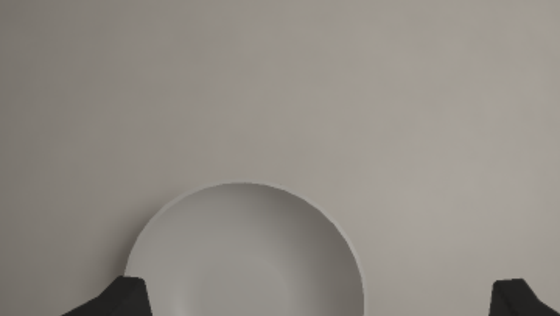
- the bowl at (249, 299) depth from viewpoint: 312 mm
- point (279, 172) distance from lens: 345 mm
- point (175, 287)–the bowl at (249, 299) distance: 55 mm
